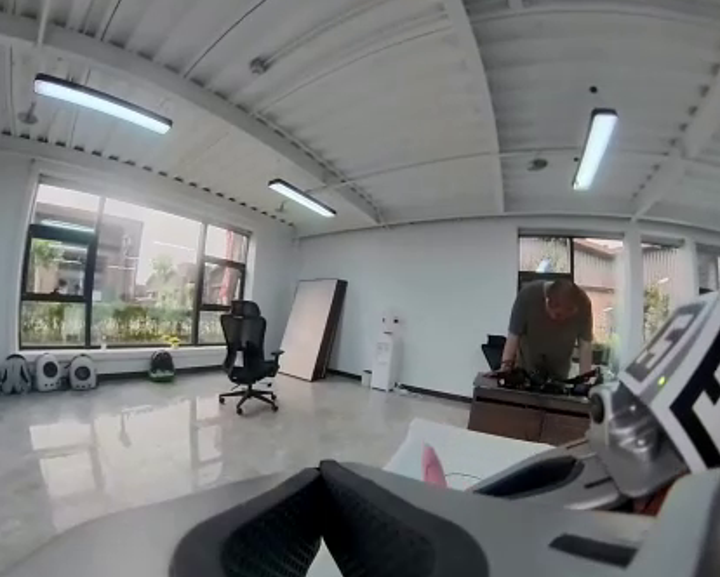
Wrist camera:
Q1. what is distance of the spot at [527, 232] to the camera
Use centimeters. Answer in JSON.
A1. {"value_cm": 340}

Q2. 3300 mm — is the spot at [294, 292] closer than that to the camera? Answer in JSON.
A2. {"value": false}

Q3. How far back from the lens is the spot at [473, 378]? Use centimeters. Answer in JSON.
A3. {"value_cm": 332}

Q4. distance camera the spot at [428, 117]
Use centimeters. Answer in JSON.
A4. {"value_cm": 208}

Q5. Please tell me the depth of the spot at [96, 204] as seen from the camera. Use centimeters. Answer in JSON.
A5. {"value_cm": 227}

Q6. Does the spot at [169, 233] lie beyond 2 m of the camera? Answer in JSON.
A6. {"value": true}

